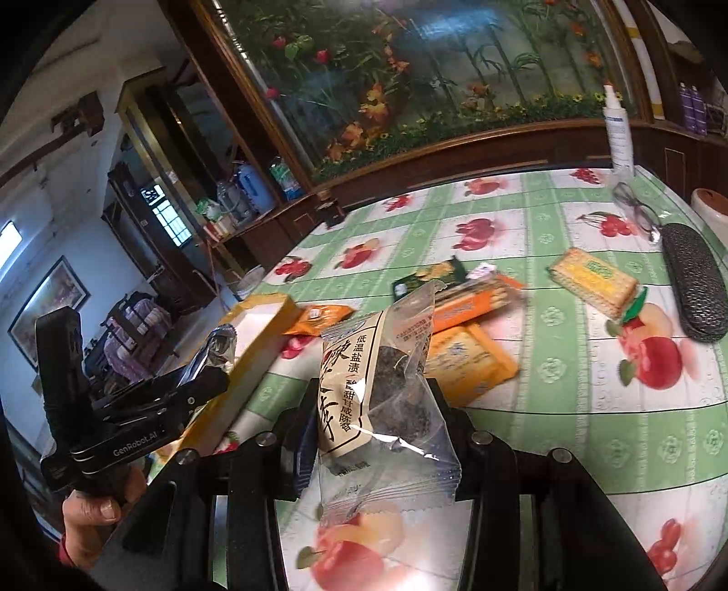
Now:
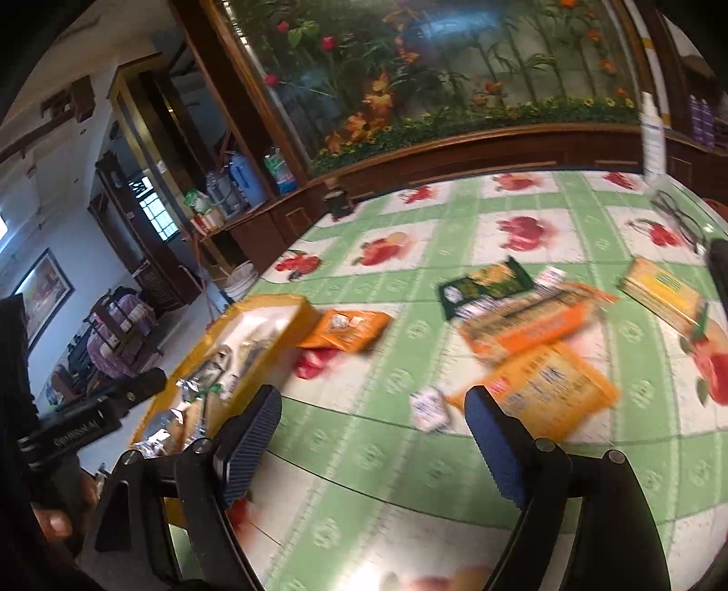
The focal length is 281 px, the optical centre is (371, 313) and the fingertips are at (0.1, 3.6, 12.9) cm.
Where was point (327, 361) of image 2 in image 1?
[304, 345]
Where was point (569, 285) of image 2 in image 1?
[489, 277]
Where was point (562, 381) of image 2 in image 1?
[464, 355]
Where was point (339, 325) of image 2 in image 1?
[313, 317]
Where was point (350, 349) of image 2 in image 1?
[317, 334]
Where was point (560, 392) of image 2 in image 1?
[459, 363]
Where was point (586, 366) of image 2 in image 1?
[495, 344]
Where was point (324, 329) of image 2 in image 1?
[302, 320]
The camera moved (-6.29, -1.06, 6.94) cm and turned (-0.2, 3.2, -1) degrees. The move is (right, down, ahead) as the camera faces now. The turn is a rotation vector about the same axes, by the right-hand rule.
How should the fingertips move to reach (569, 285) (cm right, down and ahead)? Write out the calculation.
Match in image 1: (489, 277)
Lens distortion: too large to triangulate
Estimated depth ≈ 17.9 cm
Right of the camera ≈ 15.5 cm
Down from the camera ≈ -2.2 cm
From the fingertips = (right, down, depth) - fingertips = (15.5, -2.2, 17.9) - (0.1, 3.6, 12.9) = (15.4, -5.8, 5.0) cm
Between the fingers? no
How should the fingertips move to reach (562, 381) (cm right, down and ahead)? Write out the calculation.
Match in image 1: (464, 355)
Lens distortion: too large to triangulate
Estimated depth ≈ 14.6 cm
Right of the camera ≈ 12.3 cm
Down from the camera ≈ 4.4 cm
From the fingertips = (right, down, depth) - fingertips = (12.3, 4.4, 14.6) - (0.1, 3.6, 12.9) = (12.2, 0.8, 1.7) cm
Between the fingers? no
